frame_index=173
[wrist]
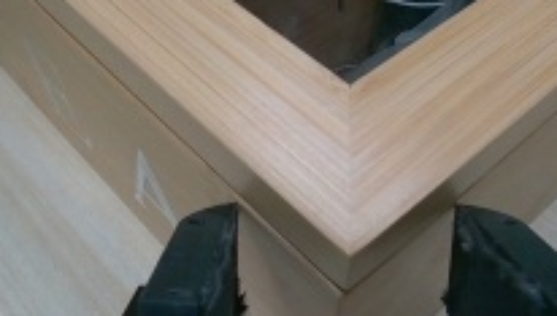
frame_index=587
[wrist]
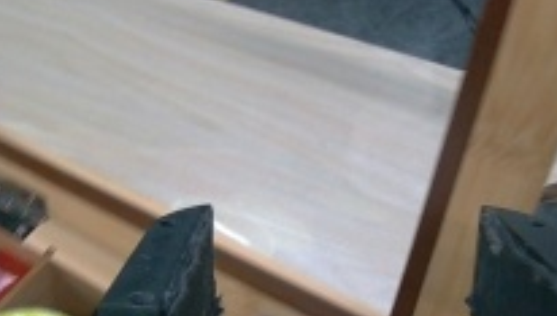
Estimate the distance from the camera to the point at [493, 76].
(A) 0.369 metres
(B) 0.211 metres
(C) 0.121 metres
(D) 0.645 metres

C

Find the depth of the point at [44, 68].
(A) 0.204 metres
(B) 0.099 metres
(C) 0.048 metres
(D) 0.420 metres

D

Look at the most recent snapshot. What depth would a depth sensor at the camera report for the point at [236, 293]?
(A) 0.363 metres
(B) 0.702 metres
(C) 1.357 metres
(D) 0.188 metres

D

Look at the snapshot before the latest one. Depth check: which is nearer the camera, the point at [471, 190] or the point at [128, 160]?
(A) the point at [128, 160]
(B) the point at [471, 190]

B

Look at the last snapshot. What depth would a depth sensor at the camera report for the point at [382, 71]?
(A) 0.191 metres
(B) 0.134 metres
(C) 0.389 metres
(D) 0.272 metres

C

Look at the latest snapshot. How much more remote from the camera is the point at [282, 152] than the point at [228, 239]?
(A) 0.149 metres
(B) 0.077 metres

A

